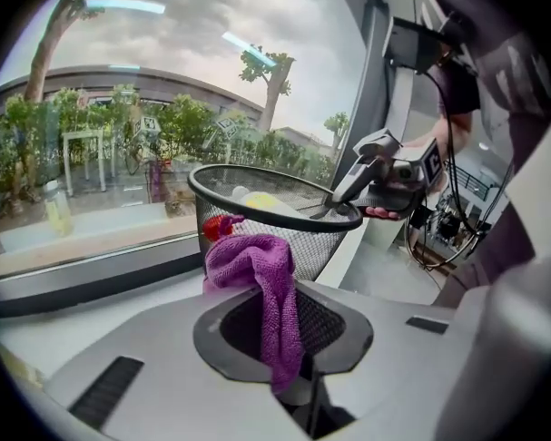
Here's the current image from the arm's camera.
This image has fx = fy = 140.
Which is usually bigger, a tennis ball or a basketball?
A basketball

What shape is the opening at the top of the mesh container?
The opening is round, though it looks like an oval from this angle.

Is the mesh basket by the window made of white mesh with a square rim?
No, the basket's rim is black and rounded.

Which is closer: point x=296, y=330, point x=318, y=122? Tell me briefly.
Point x=296, y=330 is closer.

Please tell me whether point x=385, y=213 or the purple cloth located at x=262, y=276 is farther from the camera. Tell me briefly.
My answer is point x=385, y=213.

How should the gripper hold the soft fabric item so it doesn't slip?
It should pinch a thick fold of the fabric firmly between its jaws and lift it slowly.

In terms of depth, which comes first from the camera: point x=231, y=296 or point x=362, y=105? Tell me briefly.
The nearer one is point x=231, y=296.

